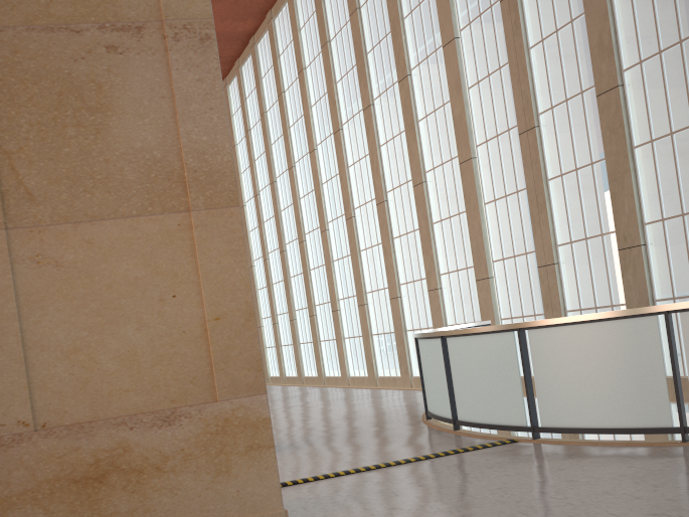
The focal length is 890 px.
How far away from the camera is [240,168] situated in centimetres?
5140

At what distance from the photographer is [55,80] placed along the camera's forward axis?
9294 millimetres

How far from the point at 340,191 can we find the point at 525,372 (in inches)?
958

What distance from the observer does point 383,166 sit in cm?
3265

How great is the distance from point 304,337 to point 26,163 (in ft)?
115

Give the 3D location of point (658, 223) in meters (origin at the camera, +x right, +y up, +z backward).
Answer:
(6.66, 0.71, -19.57)

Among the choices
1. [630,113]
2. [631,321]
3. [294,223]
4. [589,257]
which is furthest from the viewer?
[294,223]

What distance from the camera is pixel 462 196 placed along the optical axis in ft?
90.1

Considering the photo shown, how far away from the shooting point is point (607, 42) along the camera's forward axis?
20.4 meters

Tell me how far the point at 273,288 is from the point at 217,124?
126 ft

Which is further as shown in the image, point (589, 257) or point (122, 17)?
point (589, 257)

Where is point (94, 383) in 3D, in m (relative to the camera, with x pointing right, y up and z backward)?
(-2.59, -1.29, -9.01)

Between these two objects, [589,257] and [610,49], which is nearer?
[610,49]

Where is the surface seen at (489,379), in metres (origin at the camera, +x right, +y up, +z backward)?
(2.28, -1.92, -14.09)

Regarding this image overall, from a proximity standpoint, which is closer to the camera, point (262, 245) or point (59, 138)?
point (59, 138)

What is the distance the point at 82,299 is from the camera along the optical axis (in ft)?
29.8

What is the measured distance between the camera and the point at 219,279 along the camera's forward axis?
958cm

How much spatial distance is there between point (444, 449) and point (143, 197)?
6571mm

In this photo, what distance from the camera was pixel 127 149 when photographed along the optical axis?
31.0 feet

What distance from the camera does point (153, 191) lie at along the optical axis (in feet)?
31.1

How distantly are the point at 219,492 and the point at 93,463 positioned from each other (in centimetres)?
138

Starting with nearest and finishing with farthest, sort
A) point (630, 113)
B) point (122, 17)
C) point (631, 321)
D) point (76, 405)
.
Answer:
point (76, 405)
point (122, 17)
point (631, 321)
point (630, 113)

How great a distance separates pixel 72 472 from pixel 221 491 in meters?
1.58
